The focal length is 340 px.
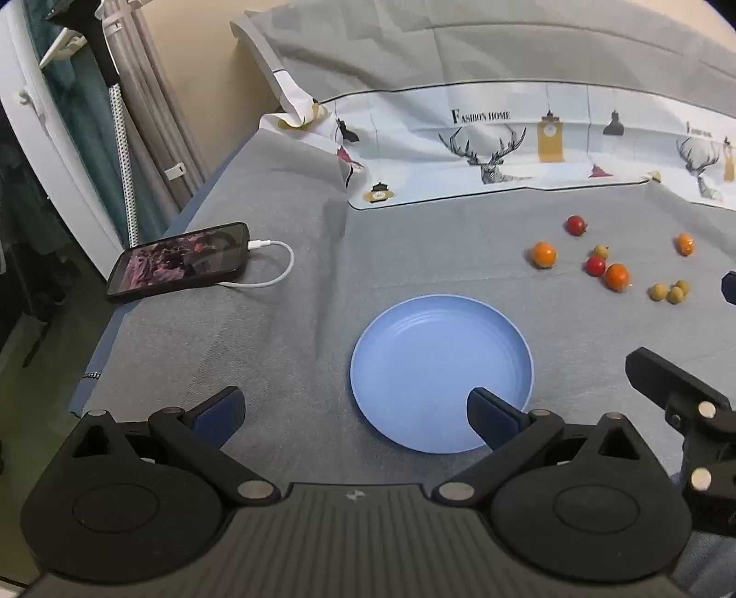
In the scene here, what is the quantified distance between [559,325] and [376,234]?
1.018ft

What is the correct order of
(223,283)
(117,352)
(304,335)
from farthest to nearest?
(304,335)
(223,283)
(117,352)

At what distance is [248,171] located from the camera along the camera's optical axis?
40.0cm

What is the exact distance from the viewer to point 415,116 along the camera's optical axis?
0.585 metres

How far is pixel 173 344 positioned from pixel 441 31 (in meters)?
0.666

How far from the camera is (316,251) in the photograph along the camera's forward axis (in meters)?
0.409

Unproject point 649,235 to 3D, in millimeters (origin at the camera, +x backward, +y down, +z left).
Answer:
(-429, -126, -510)

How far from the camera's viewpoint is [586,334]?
358 millimetres

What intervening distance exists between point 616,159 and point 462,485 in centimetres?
81.7

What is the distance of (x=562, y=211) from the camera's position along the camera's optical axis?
0.504 metres

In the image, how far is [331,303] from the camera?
43.3 cm

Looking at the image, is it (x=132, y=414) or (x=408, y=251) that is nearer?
(x=132, y=414)

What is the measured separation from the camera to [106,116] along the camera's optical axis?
511mm

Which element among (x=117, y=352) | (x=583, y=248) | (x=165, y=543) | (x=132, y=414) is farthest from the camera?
(x=583, y=248)

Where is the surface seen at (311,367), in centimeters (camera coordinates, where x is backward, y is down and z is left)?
(-34.7, 6.1, 4.9)

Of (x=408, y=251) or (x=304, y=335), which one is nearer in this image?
(x=304, y=335)

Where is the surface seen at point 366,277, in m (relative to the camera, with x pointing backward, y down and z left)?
(-0.479, -0.043, -0.011)

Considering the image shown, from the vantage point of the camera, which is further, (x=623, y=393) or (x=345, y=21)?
(x=345, y=21)

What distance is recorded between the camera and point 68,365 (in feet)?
3.504

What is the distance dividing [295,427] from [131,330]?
169 mm

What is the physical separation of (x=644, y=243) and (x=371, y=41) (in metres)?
0.609

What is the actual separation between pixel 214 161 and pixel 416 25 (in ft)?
2.336

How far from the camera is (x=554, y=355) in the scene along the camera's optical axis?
35.2 cm
